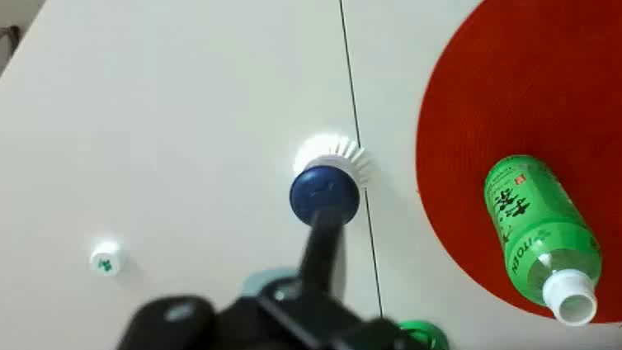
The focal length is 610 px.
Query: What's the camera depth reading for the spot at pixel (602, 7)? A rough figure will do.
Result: 48 centimeters
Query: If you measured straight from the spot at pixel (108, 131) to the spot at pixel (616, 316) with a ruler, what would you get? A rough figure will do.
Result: 52 centimeters
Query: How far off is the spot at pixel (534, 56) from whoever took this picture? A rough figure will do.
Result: 50 centimeters
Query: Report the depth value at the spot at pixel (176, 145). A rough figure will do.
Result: 58 centimeters
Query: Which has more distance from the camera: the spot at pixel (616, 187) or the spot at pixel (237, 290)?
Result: the spot at pixel (237, 290)
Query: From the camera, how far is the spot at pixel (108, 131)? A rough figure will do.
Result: 59 centimeters
